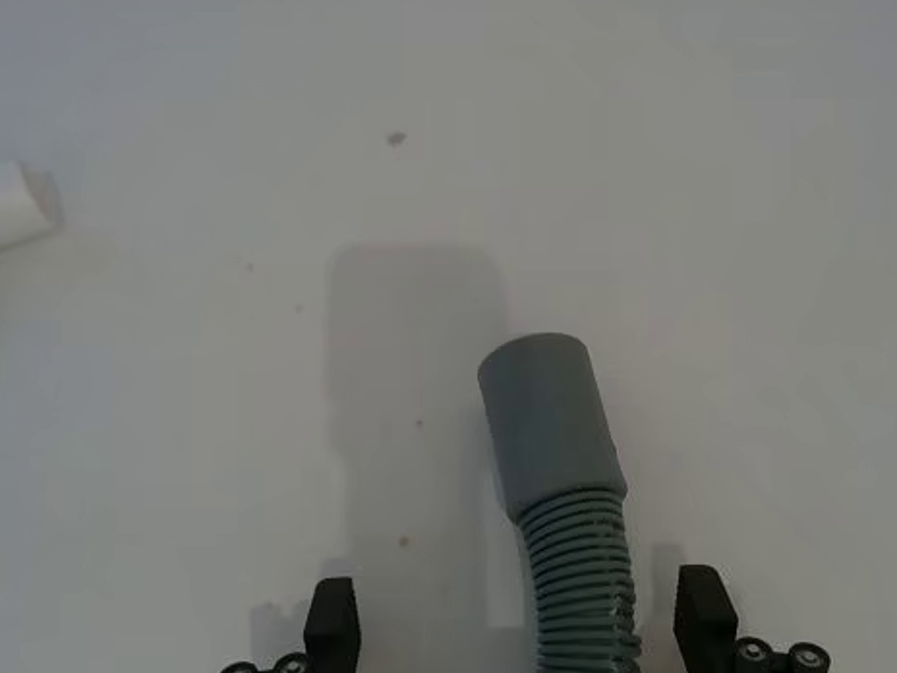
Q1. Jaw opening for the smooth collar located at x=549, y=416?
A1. 2.7 centimetres

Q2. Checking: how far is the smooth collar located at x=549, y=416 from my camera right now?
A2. 16.9 centimetres

